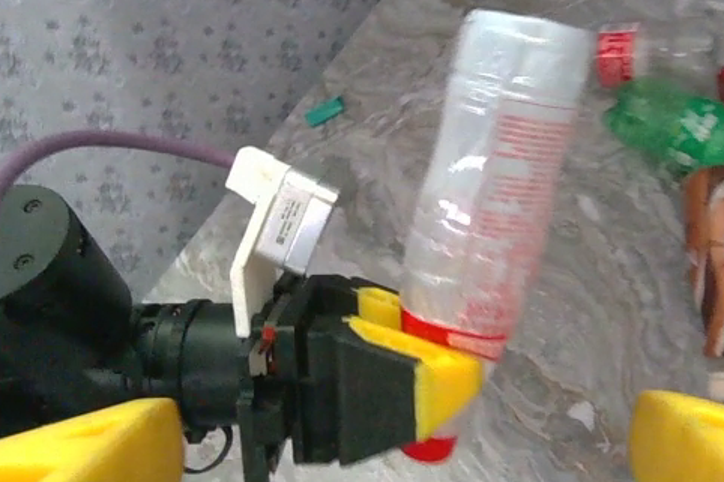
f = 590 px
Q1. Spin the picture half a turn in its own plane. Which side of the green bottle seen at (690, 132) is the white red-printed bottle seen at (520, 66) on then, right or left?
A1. right

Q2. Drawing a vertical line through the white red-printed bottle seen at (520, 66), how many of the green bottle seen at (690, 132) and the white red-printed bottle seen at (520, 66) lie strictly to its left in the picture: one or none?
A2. none

